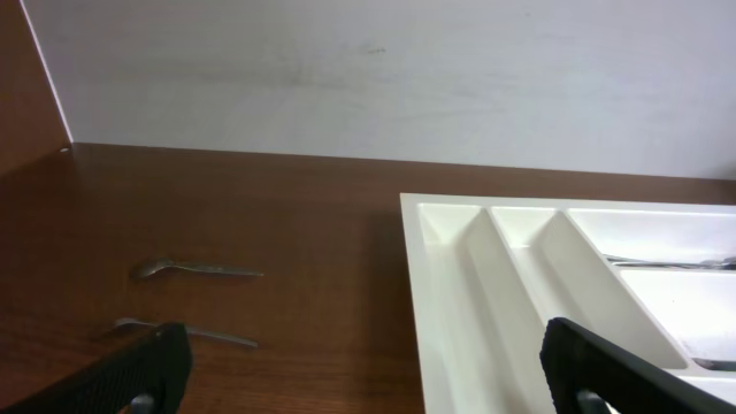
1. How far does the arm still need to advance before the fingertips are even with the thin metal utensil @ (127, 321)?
16.6 cm in the pointing direction.
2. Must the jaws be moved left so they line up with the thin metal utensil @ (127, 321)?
Yep.
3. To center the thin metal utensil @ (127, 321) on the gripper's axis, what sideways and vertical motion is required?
You'd move 20.3 cm to the left and 15.0 cm down.
